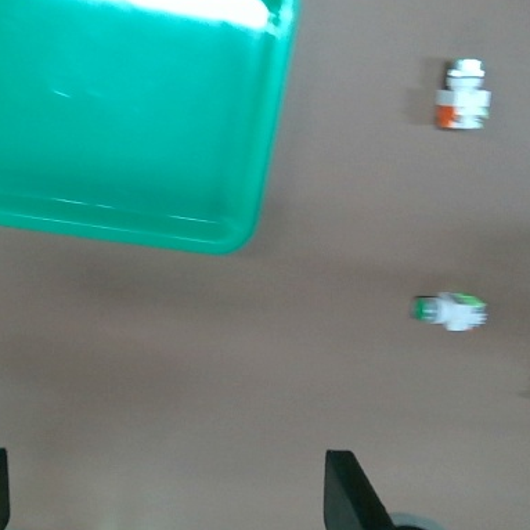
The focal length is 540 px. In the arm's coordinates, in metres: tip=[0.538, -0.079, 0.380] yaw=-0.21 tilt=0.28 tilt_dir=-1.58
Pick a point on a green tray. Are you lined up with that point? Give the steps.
Green tray: pixel (87, 87)
Spot straight below the gripper: (167, 184)
Error right in the image ≈ -0.069 m
Error up in the image ≈ 0.093 m
Image right, in the arm's axes = (cos(yaw), sin(yaw)) = (cos(-0.21), sin(-0.21)) = (0.978, -0.208)
Image up, in the arm's axes = (-sin(yaw), cos(yaw)) = (0.208, 0.978)
Move = error right × image right + error up × image up = -0.069 × (0.978, -0.208) + 0.093 × (0.208, 0.978) = (-0.048, 0.105) m
Target = tip + move = (0.538, -0.079) + (-0.048, 0.105) = (0.490, 0.026) m
Distance to move = √((-0.048)² + 0.105²) = 0.115 m
Lined up (within 0.02 m)? 0.115 ≥ 0.02, so no
